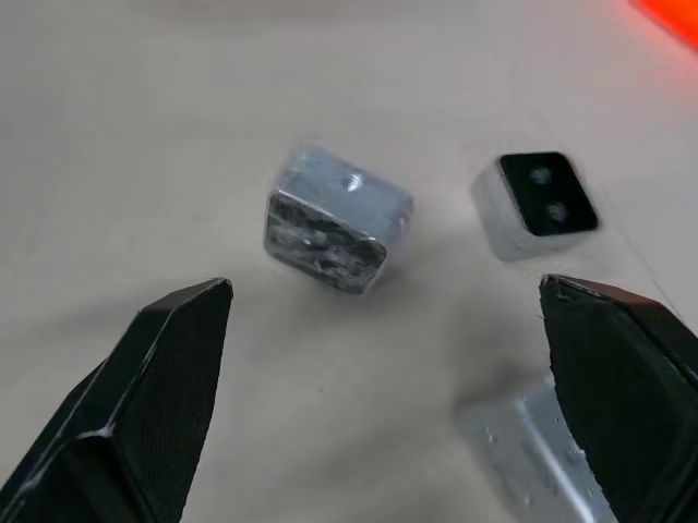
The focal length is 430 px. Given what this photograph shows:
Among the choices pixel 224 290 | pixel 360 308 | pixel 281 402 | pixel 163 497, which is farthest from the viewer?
pixel 360 308

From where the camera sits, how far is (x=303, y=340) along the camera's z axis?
5.85 inches

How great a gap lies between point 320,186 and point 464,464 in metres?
0.10

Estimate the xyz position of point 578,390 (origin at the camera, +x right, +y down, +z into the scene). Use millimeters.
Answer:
(45, 25, 83)

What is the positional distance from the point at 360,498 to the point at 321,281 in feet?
0.24

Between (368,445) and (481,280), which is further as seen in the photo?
(481,280)

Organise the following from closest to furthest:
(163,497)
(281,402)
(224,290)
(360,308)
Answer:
(163,497)
(224,290)
(281,402)
(360,308)

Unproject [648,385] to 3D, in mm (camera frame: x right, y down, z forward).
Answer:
(46, 19, 64)

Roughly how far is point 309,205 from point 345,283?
37 mm

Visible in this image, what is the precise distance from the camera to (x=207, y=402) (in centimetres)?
8.5

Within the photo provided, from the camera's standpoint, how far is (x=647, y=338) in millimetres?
66

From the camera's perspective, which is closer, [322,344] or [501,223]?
[322,344]

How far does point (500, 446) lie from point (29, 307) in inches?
6.24

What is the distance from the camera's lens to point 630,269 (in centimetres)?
20.6

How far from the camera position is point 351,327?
0.514 feet

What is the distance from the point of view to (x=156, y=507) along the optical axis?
63mm

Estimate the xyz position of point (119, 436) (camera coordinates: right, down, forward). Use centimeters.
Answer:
(-3.0, 2.3, 5.6)

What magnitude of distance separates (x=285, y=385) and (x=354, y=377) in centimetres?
2.5

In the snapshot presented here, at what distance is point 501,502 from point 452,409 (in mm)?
32

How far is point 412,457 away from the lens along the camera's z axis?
14.1cm

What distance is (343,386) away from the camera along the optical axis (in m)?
0.14

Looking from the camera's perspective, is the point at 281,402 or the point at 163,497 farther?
the point at 281,402

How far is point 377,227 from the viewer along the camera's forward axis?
13.3 centimetres
